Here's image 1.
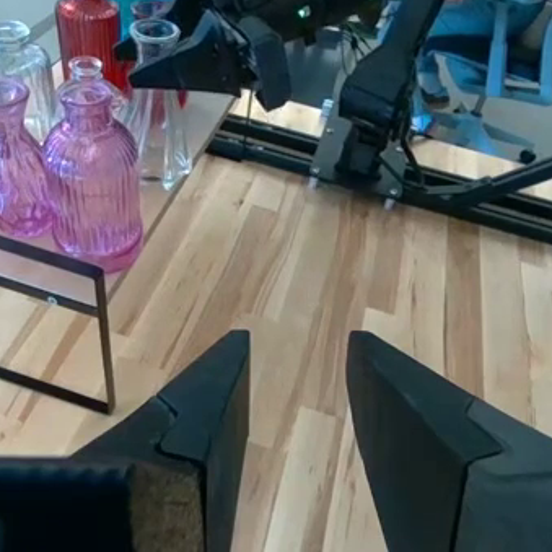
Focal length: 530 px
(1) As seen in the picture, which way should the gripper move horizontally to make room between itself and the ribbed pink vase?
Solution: right
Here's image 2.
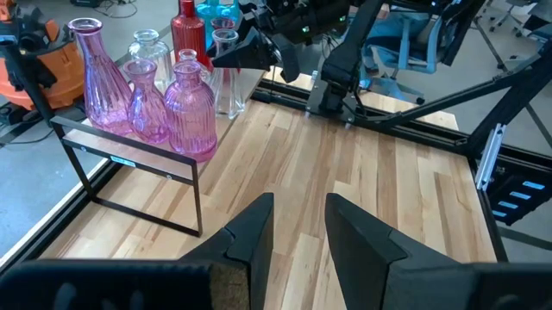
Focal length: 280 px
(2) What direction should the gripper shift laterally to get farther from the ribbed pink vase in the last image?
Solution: right
